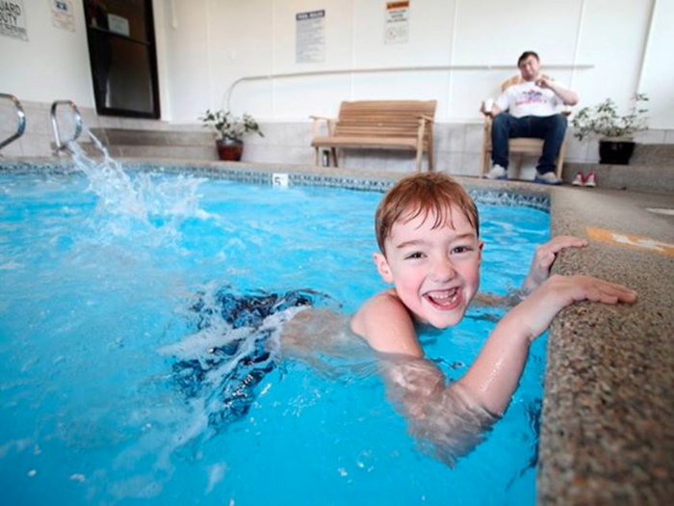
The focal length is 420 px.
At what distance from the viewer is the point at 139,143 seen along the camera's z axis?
842 centimetres

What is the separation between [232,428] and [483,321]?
1.01 m

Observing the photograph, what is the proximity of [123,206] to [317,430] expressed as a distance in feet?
11.1

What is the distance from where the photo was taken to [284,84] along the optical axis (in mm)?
7727

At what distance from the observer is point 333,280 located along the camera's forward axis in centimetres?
232

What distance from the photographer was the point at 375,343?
1.20 meters

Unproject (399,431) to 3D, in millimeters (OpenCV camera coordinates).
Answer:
(151, 433, 1012)

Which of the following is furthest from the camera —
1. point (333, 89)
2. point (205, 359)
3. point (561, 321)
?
point (333, 89)

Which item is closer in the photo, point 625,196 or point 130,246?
point 130,246

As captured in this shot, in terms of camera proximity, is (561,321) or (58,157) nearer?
(561,321)

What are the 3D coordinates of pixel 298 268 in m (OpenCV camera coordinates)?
(-0.24, 0.09, 2.53)

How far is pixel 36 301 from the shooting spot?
1813 mm

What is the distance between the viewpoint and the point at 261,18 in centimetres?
768

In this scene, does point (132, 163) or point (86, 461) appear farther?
point (132, 163)

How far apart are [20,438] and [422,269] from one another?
1.06 meters

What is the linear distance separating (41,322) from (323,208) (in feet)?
9.60

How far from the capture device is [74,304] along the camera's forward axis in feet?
5.94

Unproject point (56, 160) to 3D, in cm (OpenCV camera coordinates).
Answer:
(-361, -119, 536)

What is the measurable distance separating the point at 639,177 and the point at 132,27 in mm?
8988

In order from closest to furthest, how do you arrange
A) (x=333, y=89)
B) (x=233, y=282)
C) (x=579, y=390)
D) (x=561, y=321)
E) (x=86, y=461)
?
(x=579, y=390), (x=561, y=321), (x=86, y=461), (x=233, y=282), (x=333, y=89)

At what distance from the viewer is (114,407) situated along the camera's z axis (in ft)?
3.67

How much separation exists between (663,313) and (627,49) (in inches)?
237

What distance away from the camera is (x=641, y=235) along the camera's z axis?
1684mm
